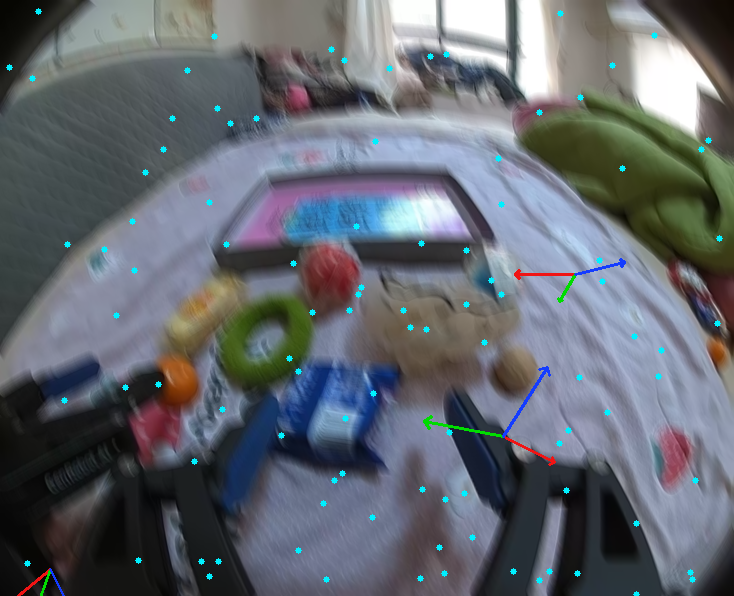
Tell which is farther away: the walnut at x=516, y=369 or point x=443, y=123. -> point x=443, y=123
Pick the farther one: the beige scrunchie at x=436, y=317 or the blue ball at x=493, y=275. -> blue ball
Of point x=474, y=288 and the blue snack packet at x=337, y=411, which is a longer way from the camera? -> point x=474, y=288
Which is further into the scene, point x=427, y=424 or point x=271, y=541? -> point x=427, y=424
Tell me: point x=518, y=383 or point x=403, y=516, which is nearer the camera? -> point x=403, y=516
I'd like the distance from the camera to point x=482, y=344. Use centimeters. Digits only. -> 13.8
